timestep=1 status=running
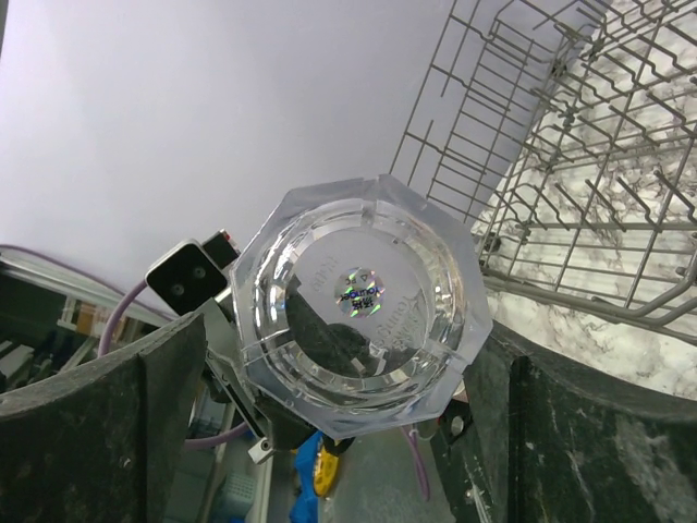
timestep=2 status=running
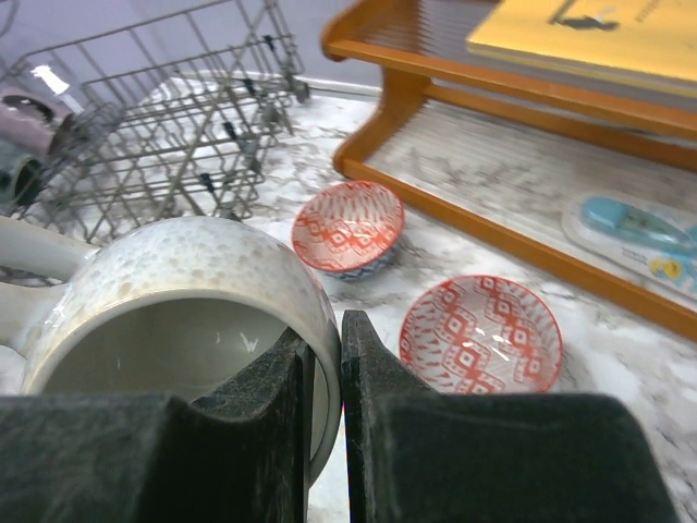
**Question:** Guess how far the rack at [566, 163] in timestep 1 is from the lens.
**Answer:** The depth at the rack at [566, 163] in timestep 1 is 663mm.

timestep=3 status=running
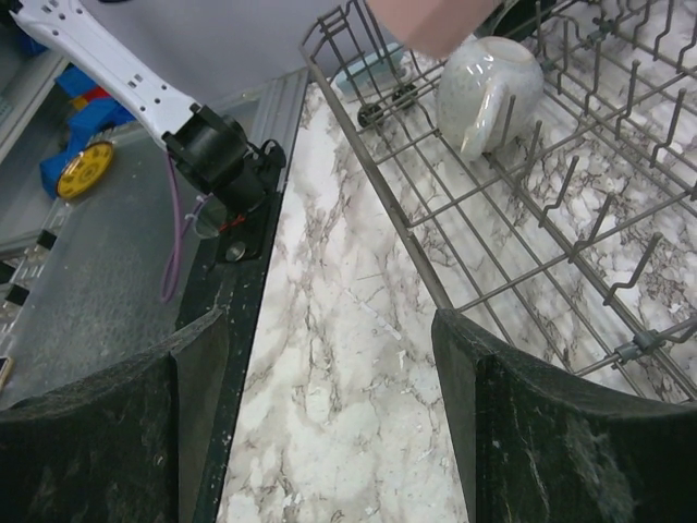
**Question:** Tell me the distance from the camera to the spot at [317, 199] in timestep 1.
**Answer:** The distance from the camera to the spot at [317, 199] in timestep 1 is 102mm.

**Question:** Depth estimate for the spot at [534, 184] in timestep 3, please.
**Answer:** The camera is separated from the spot at [534, 184] in timestep 3 by 440mm.

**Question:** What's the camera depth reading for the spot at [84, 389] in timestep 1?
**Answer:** The distance between the lens and the spot at [84, 389] in timestep 1 is 82mm.

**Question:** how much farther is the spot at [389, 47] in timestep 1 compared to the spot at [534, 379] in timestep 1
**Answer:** Taking the spot at [534, 379] in timestep 1 as the reference, the spot at [389, 47] in timestep 1 is farther away by 672mm.

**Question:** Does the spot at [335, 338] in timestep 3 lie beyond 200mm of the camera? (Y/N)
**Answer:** Y

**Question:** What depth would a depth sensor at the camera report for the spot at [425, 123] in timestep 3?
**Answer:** The spot at [425, 123] in timestep 3 lies at roughly 551mm from the camera.

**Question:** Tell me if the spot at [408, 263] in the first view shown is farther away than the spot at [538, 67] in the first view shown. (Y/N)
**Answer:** N

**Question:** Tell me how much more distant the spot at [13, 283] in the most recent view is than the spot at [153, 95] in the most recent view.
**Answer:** The depth of the spot at [13, 283] in the most recent view exceeds that of the spot at [153, 95] in the most recent view by 270mm.

